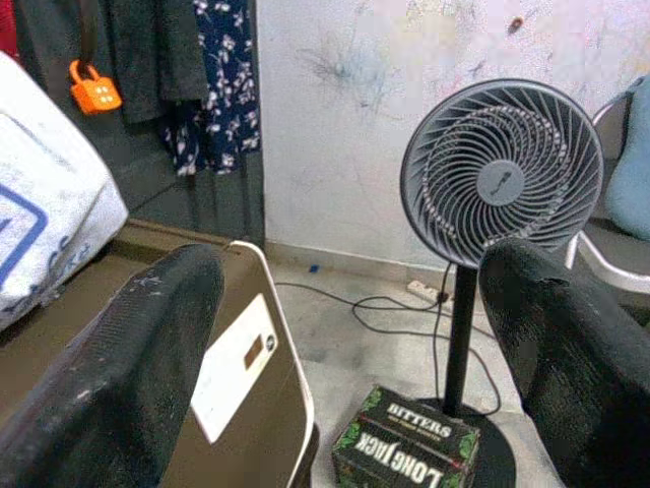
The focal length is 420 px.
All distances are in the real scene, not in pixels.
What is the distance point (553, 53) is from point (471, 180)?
2.544 ft

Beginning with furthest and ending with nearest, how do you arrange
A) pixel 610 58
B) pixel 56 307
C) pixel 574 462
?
1. pixel 610 58
2. pixel 56 307
3. pixel 574 462

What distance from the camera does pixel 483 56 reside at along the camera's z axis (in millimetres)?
1119

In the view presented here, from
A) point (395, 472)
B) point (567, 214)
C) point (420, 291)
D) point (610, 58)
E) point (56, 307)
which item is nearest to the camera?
point (56, 307)

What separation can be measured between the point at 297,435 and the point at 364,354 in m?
0.811

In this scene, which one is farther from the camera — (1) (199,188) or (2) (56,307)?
(1) (199,188)

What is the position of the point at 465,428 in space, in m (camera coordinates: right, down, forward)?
(0.268, 0.353, 0.793)

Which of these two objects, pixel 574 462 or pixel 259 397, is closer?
pixel 574 462

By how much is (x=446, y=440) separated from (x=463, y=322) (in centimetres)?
22.8

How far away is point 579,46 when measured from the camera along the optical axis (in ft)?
3.448

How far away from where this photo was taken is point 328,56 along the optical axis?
48.08 inches

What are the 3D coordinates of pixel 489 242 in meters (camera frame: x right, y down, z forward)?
(0.226, -0.004, 0.575)

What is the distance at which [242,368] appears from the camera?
29.7 centimetres

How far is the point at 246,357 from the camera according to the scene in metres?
0.303

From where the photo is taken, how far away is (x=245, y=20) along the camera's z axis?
1.008m

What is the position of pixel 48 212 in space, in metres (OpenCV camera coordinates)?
(-0.184, -0.022, 0.270)

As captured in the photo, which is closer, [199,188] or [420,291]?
[199,188]

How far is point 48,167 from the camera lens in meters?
0.281

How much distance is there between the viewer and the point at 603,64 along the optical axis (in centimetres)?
105.5

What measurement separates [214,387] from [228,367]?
0.017 metres

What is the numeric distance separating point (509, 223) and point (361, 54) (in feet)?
2.744

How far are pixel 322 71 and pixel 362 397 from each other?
3.070ft

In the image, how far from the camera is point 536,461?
89.9 centimetres
